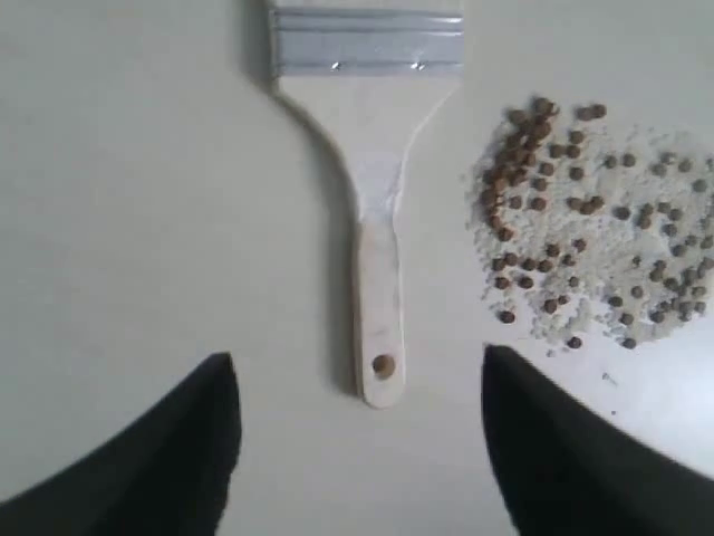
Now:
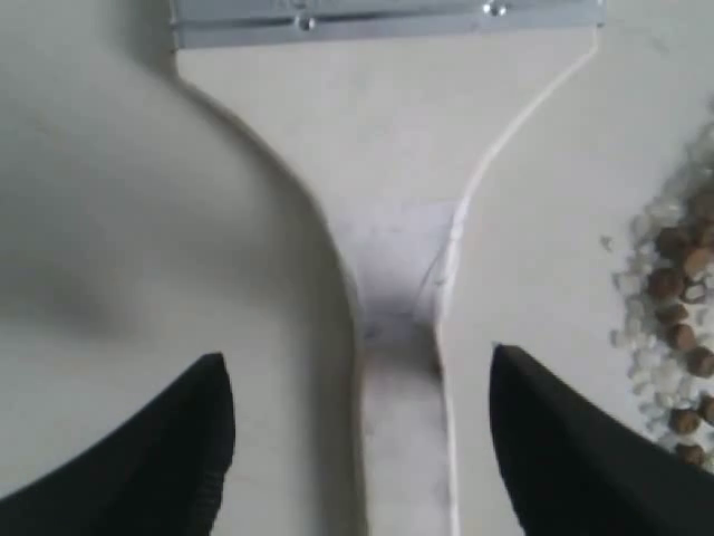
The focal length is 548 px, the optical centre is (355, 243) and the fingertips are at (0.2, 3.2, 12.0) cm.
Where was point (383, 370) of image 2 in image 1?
[369, 237]
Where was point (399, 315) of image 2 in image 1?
[377, 209]
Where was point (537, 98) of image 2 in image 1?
[433, 108]
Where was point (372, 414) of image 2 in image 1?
[363, 260]
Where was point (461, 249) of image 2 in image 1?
[405, 176]
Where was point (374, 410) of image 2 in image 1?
[364, 257]
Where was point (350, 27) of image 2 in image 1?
[358, 69]
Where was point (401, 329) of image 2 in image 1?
[377, 216]
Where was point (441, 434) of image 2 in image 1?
[395, 270]
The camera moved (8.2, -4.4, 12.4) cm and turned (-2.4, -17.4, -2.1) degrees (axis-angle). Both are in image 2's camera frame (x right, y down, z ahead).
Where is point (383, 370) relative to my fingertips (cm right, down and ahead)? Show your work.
Same point in image 1: (369, 237)
Lens distortion: small
With the camera's turn undone = (369, 237) rotated by (2.4, 17.4, 2.1) degrees = (543, 217)
Shift in x = 543 - 383 = 160 px
Pixels from centre = 543 - 355 = 188 px
Depth = (focal length × move right - pixels from centre × move ahead) / shift = (548 × 8.2 - 188 × 12.4) / 160 = (4493.6 - 2331.2) / 160 = 2162.4 / 160 = 13.5 cm
Right of the camera = (x - centre x) × depth / focal length = (383 - 355) × 13.5 / 548 = 0.7 cm
Down from the camera = (y - centre y) × depth / focal length = (370 - 243) × 13.5 / 548 = 3.1 cm
From the fingertips = (right, down, depth) - fingertips = (0.7, 3.1, 13.5) - (0.2, 3.2, 12.0) = (0.5, -0.1, 1.5) cm
Is that point where the fingertips would close? maybe
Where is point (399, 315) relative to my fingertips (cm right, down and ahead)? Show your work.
Same point in image 1: (377, 209)
Lens distortion: small
With the camera's turn undone = (377, 209) rotated by (2.4, 17.4, 2.1) degrees = (553, 187)
Shift in x = 553 - 399 = 154 px
Pixels from centre = 553 - 355 = 198 px
Depth = (focal length × move right - pixels from centre × move ahead) / shift = (548 × 8.2 - 198 × 12.4) / 154 = (4493.6 - 2455.2) / 154 = 2038.4 / 154 = 13.2 cm
Right of the camera = (x - centre x) × depth / focal length = (399 - 355) × 13.2 / 548 = 1.1 cm
Down from the camera = (y - centre y) × depth / focal length = (315 - 243) × 13.2 / 548 = 1.7 cm
From the fingertips = (right, down, depth) - fingertips = (1.1, 1.7, 13.2) - (0.2, 3.2, 12.0) = (0.9, -1.5, 1.2) cm
Is that point where the fingertips would close? no
